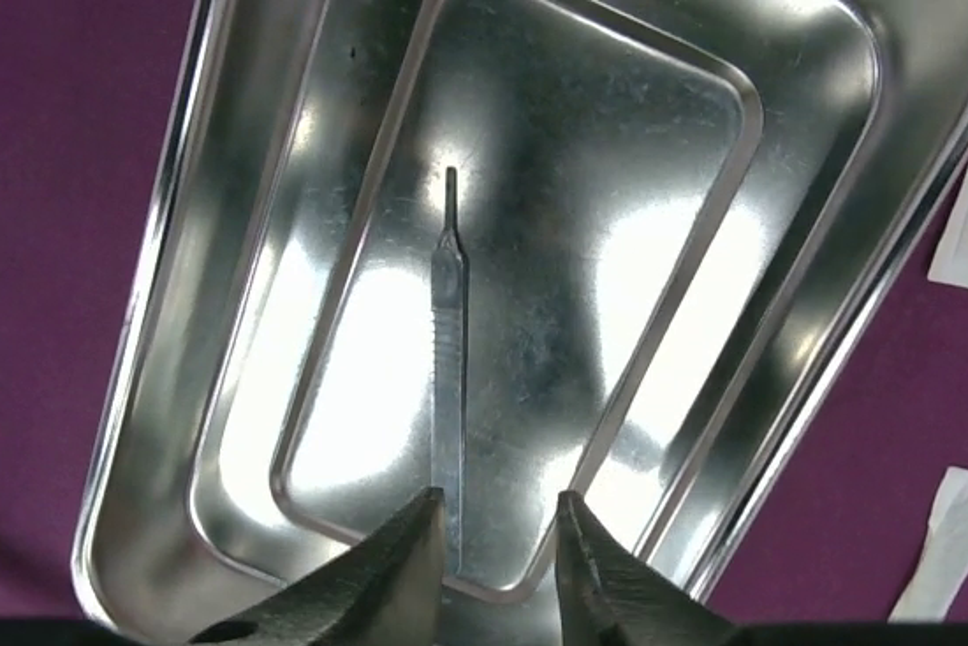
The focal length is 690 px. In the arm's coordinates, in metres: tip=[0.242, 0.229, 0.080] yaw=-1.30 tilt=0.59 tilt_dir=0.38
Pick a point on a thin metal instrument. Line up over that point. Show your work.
Thin metal instrument: pixel (449, 259)
Spot straight below the gripper: (521, 425)
Error right in the image ≈ -0.021 m
Error up in the image ≈ 0.049 m
Image right, in the arm's axes = (cos(yaw), sin(yaw)) = (cos(-1.30), sin(-1.30)) = (0.267, -0.964)
Image up, in the arm's axes = (-sin(yaw), cos(yaw)) = (0.964, 0.267)
Move = error right · image right + error up · image up = -0.021 · (0.267, -0.964) + 0.049 · (0.964, 0.267) = (0.042, 0.033) m
Target = tip + move = (0.242, 0.229) + (0.042, 0.033) = (0.284, 0.262) m
Length of the move = √(0.042² + 0.033²) = 0.053 m
Lined up already (within 0.02 m)? 0.053 ≥ 0.02, so no
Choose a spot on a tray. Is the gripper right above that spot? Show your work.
Tray: pixel (703, 183)
Spot straight below the gripper: (521, 425)
Error right in the image ≈ 0.050 m
Error up in the image ≈ 0.070 m
Image right, in the arm's axes = (cos(yaw), sin(yaw)) = (cos(-1.30), sin(-1.30)) = (0.267, -0.964)
Image up, in the arm's axes = (-sin(yaw), cos(yaw)) = (0.964, 0.267)
Move = error right · image right + error up · image up = 0.050 · (0.267, -0.964) + 0.070 · (0.964, 0.267) = (0.081, -0.030) m
Target = tip + move = (0.242, 0.229) + (0.081, -0.030) = (0.323, 0.199) m
Length of the move = √(0.081² + (-0.030)²) = 0.086 m
Lined up (within 0.02 m)? 0.086 ≥ 0.02, so no
